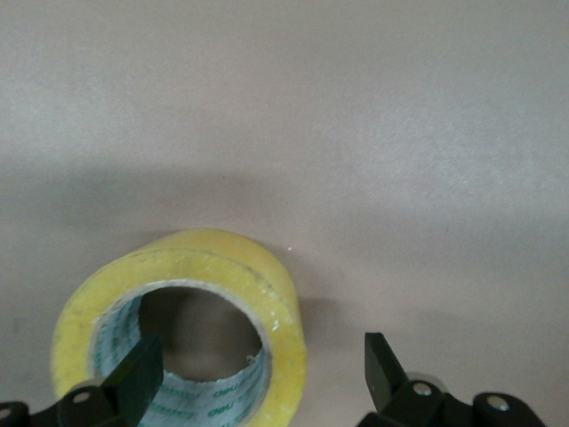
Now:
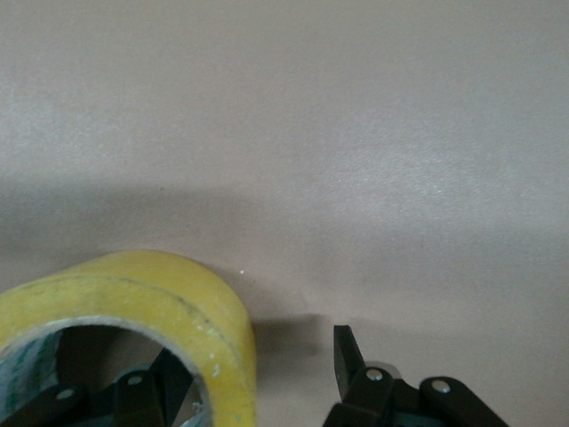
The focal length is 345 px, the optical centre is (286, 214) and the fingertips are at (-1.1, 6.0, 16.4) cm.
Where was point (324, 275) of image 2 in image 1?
[359, 253]
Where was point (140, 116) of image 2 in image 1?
[206, 114]
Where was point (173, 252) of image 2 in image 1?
[232, 231]
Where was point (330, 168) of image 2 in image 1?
[367, 160]
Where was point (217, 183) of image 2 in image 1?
[270, 173]
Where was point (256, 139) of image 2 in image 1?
[304, 135]
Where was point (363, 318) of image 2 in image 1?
[392, 290]
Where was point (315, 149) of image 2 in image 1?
[354, 144]
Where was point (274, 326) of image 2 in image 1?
[315, 296]
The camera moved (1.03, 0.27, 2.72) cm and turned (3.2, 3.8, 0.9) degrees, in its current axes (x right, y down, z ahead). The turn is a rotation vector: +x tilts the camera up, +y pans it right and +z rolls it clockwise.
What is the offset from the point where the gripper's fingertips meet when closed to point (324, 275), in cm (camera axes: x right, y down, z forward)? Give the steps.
Match in image 1: (359, 253)
Lens distortion: small
Without the rotation = (359, 253) rotated by (-3.2, -3.8, -0.9) degrees = (337, 271)
Shift in x = 337 - 324 = 13 px
Pixels from centre = 337 - 286 = 51 px
Depth = (focal length * move right - pixels from centre * move ahead) / shift = (345 * 1.03 - 51 * 2.72) / 13 = (355.35 - 138.72) / 13 = 216.63 / 13 = 16.7 cm
Right of the camera = (x - centre x) * depth / focal length = (324 - 286) * 16.7 / 345 = 1.8 cm
Down from the camera = (y - centre y) * depth / focal length = (275 - 214) * 16.7 / 345 = 3.0 cm
Offset = (right, down, depth) - fingertips = (1.8, 3.0, 16.7) - (-1.1, 6.0, 16.4) = (2.9, -3.0, 0.3) cm
Would the fingertips close on that exact spot? no
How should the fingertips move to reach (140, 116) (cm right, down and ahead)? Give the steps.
Match in image 1: (206, 114)
Lens distortion: small
Without the rotation = (206, 114) rotated by (-3.2, -3.8, -0.9) degrees = (181, 134)
Shift in x = 181 - 140 = 41 px
Pixels from centre = 181 - 286 = -105 px
Depth = (focal length * move right - pixels from centre * move ahead) / shift = (345 * 1.03 - (-105) * 2.72) / 41 = (355.35 - (-285.6)) / 41 = 640.95 / 41 = 15.6 cm
Right of the camera = (x - centre x) * depth / focal length = (140 - 286) * 15.6 / 345 = -6.6 cm
Down from the camera = (y - centre y) * depth / focal length = (116 - 214) * 15.6 / 345 = -4.4 cm
Offset = (right, down, depth) - fingertips = (-6.6, -4.4, 15.6) - (-1.1, 6.0, 16.4) = (-5.5, -10.4, -0.8) cm
Would the fingertips close on that exact spot? no
